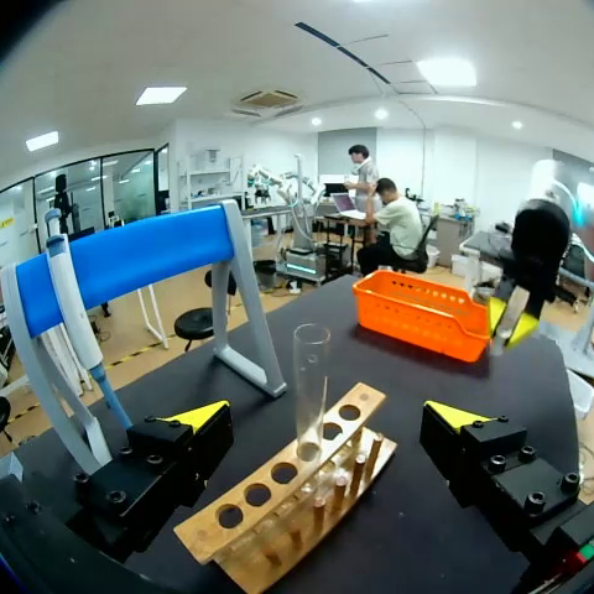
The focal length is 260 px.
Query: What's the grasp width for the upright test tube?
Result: About 1.9 centimetres
